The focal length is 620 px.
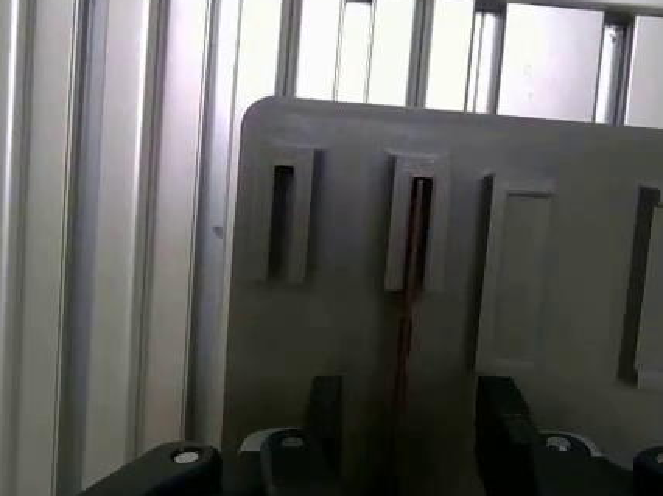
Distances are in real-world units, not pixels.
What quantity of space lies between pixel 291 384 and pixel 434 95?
3.80 inches

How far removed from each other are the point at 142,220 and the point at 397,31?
0.315ft

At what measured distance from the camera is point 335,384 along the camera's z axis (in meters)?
0.146

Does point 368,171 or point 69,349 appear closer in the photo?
point 368,171

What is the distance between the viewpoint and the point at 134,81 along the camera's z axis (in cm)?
18.4

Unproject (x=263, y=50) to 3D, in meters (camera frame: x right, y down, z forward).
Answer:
(-0.020, -0.059, 0.181)

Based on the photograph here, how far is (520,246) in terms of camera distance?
0.568 ft

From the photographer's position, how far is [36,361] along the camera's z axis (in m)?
0.197

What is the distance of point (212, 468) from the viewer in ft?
0.356

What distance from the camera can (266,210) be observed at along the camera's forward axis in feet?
0.533

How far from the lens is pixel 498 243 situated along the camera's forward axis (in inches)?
6.79

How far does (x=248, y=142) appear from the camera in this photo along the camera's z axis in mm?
174

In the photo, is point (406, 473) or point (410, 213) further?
point (406, 473)

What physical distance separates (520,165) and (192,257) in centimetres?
10.2

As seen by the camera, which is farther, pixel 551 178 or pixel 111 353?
pixel 111 353

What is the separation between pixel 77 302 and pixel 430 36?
0.136 m

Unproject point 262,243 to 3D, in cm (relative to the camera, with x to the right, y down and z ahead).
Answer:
(-1.8, -0.1, 16.6)

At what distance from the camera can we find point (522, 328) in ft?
0.578

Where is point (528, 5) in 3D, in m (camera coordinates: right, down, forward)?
(0.059, -0.073, 0.177)

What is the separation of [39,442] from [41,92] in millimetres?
109
